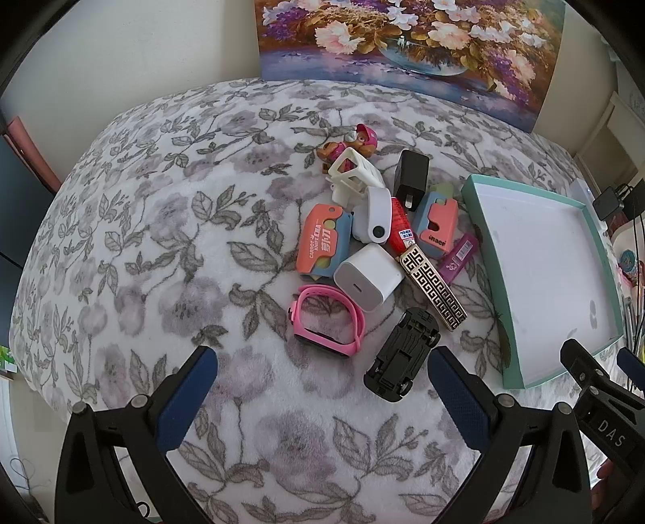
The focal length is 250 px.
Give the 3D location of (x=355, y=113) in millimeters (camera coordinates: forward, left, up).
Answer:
(316, -52, 250)

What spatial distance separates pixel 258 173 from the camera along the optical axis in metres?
0.270

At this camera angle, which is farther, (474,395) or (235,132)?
(235,132)

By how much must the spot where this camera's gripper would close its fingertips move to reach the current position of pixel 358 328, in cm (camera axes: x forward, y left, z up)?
(6.1, -3.0, -0.6)

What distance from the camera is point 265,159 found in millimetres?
279

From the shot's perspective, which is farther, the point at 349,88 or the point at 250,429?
the point at 349,88

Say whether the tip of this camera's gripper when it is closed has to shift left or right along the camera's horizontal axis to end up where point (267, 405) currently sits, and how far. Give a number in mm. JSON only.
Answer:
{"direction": "left", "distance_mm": 44}

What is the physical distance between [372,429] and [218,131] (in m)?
0.430

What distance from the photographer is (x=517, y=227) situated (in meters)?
0.235

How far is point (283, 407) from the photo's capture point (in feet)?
0.581

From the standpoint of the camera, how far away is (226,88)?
0.380 metres

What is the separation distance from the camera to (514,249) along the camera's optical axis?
224mm

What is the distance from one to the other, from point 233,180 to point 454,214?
0.825ft

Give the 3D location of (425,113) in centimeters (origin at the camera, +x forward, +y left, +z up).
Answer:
(32.1, -17.3, 27.4)

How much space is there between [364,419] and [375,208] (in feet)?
0.558

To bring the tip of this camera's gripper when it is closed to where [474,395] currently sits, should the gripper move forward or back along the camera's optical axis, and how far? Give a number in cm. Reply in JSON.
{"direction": "back", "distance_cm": 6.2}

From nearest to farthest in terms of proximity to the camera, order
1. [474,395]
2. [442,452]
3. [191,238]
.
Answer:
1. [474,395]
2. [442,452]
3. [191,238]

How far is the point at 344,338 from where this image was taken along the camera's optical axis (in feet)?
0.652

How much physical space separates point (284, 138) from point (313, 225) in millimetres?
159

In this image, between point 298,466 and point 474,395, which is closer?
point 474,395

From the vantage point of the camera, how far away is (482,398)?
0.215 feet

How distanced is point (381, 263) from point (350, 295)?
0.115 ft

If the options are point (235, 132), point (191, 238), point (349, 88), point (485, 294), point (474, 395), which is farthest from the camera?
point (349, 88)

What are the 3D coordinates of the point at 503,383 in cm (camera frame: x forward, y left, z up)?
(17.4, -17.4, -10.2)

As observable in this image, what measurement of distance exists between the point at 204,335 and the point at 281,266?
95 mm

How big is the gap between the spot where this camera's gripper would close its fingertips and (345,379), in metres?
0.075

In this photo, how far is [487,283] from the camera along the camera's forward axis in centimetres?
21.3
